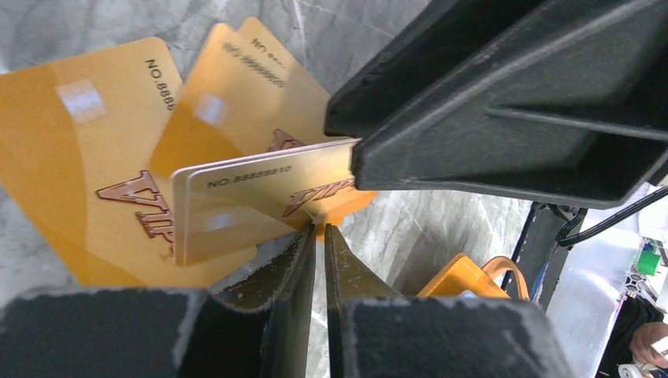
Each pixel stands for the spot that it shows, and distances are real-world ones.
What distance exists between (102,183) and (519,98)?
0.117 metres

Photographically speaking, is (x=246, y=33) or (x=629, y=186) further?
(x=246, y=33)

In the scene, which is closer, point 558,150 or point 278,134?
point 558,150

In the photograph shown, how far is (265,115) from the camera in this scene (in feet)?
0.418

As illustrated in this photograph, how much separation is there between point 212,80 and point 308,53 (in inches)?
1.59

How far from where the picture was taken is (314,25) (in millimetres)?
132

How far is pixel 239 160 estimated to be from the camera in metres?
0.092

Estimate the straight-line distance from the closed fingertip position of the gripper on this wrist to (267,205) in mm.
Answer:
40

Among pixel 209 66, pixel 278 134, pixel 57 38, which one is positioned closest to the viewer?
pixel 57 38

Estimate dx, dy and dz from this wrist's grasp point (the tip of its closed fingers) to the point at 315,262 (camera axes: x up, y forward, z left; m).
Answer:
(-0.015, 0.004, 0.002)

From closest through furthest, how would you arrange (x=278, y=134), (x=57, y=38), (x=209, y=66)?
(x=57, y=38) → (x=209, y=66) → (x=278, y=134)

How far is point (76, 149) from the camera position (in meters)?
0.096

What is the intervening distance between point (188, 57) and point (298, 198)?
0.058 m

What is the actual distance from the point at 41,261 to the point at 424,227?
0.176 meters

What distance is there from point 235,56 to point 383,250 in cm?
12.2

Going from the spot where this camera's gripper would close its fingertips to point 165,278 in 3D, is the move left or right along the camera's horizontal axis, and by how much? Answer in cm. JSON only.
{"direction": "left", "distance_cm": 5.3}

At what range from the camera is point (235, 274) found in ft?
0.446

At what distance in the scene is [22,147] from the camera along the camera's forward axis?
0.089 meters

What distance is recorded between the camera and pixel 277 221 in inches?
5.11

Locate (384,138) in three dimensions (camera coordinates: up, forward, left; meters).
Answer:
(0.012, 0.080, -0.012)

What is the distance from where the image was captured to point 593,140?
0.331 feet

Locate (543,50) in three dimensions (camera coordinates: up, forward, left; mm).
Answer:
(30, 71, -44)

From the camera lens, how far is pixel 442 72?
105 mm

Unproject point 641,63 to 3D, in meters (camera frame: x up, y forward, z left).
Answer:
(0.032, 0.084, -0.077)

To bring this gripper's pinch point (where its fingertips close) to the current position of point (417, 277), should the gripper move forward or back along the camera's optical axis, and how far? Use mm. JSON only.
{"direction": "forward", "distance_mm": 64}
